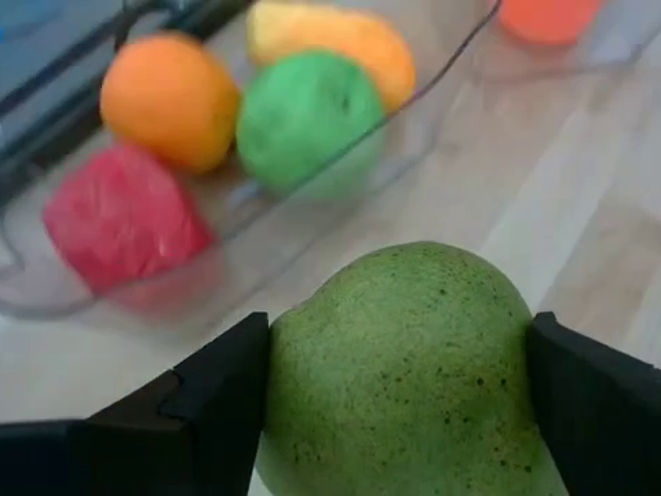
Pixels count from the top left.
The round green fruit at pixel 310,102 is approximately 0.07 meters in width.
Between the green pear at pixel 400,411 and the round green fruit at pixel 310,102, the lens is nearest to the green pear.
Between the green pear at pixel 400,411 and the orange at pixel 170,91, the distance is 0.22 meters.
